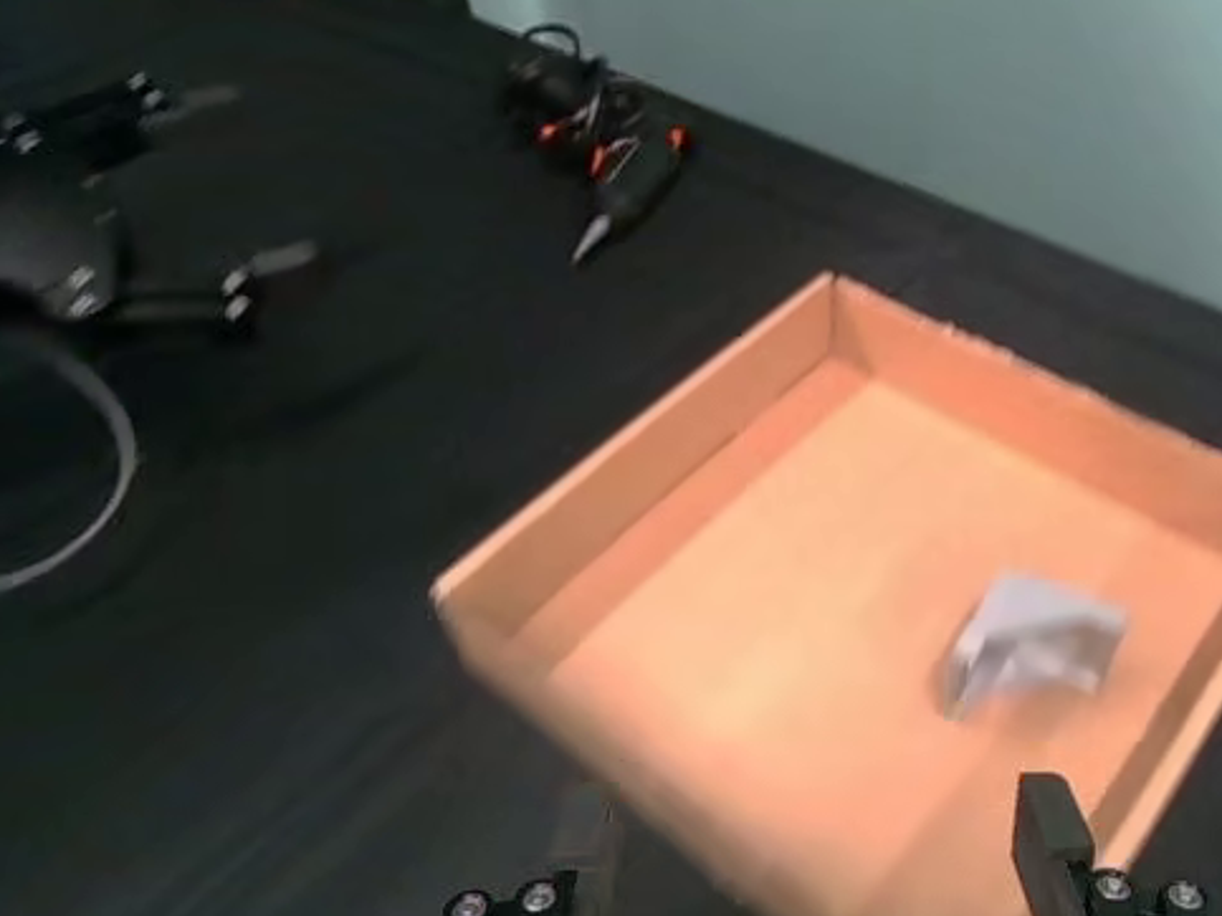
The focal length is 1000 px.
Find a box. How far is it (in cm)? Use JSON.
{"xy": [618, 514], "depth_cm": 35.7}
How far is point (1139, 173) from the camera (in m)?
0.722
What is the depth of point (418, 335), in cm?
44.7
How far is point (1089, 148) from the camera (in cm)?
73.7
